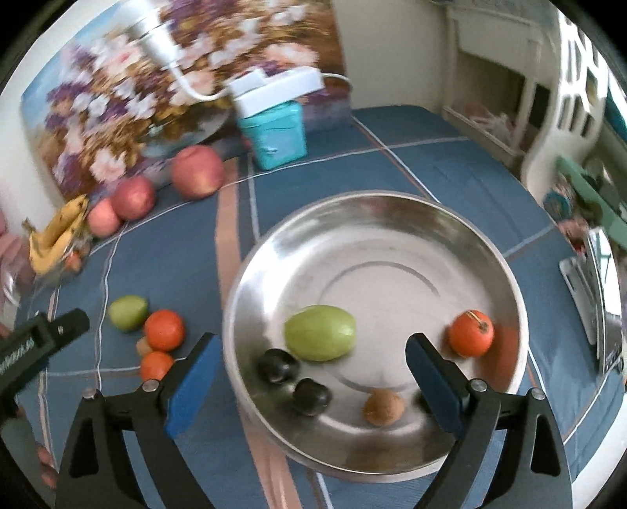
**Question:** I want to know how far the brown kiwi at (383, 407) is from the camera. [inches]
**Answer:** 5.2 inches.

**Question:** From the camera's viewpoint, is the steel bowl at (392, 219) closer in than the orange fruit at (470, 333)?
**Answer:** No.

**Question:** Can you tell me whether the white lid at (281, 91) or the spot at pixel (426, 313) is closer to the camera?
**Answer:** The spot at pixel (426, 313).

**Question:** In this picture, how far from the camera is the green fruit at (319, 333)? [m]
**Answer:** 0.152 meters.

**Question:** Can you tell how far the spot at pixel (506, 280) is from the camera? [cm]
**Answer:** 15.1 centimeters.

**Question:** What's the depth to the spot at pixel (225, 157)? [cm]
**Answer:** 35.7 centimeters.

